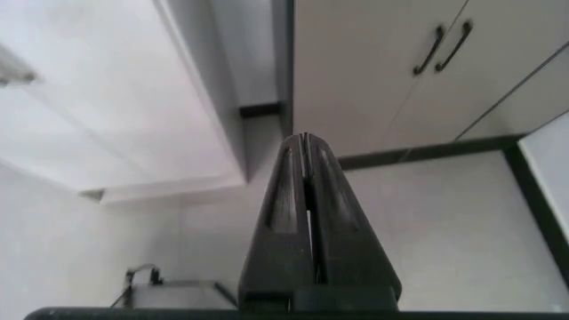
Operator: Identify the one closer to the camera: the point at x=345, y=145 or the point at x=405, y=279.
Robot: point at x=345, y=145
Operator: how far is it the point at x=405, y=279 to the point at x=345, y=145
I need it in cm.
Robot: 59.2
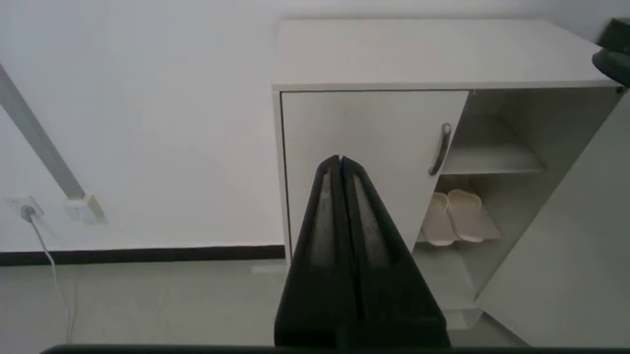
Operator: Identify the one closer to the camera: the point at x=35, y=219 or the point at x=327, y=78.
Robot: point at x=327, y=78
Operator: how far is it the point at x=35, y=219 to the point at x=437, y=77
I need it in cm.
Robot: 114.4
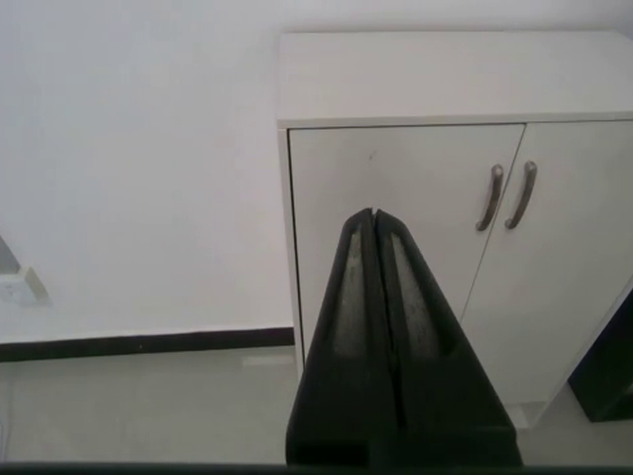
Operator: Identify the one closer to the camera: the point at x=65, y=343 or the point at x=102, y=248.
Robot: point at x=102, y=248
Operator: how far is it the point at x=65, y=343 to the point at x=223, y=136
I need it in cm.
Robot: 70.8
